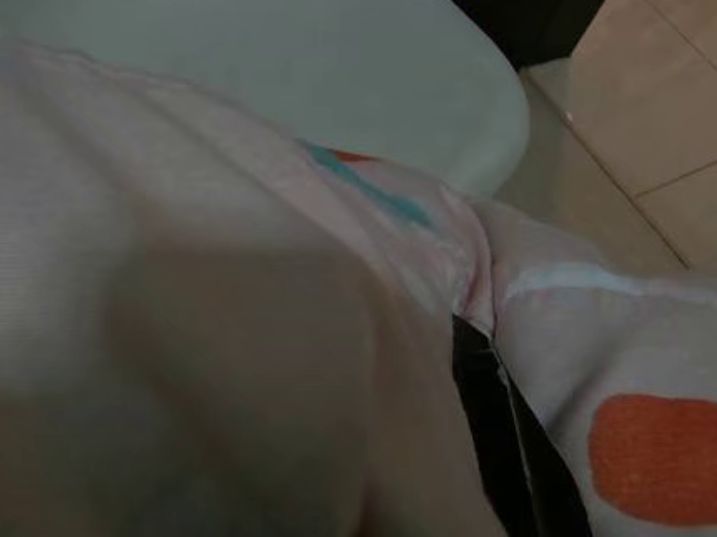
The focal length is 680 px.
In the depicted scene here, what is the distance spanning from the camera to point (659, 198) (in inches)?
40.30

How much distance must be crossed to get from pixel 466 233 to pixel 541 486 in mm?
59

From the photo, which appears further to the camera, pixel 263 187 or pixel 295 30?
pixel 295 30

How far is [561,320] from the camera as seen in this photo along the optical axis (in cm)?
10.4

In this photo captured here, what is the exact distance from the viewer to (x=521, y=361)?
100 millimetres

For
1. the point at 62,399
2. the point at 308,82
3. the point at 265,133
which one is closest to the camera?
the point at 62,399

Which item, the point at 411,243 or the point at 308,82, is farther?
the point at 308,82

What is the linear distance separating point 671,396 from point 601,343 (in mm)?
12

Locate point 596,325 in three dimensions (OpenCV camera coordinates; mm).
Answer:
(36, 9, 102)

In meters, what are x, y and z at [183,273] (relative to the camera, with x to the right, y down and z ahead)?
(-0.018, 0.001, 0.071)

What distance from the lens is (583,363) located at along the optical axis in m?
0.095

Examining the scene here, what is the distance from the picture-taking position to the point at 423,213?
120 millimetres

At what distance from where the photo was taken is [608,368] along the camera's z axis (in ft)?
0.304

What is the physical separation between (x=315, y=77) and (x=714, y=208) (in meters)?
0.769

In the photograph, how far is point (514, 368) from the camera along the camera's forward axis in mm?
99

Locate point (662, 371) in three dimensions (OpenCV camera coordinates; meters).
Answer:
(0.041, 0.014, 0.091)

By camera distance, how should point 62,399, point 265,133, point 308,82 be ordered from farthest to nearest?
point 308,82
point 265,133
point 62,399

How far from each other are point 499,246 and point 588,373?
3.5 centimetres

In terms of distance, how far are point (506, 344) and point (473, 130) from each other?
1.566ft

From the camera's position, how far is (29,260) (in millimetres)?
67

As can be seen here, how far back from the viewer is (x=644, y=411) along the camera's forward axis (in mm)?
88

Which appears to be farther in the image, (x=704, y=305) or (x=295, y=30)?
(x=295, y=30)
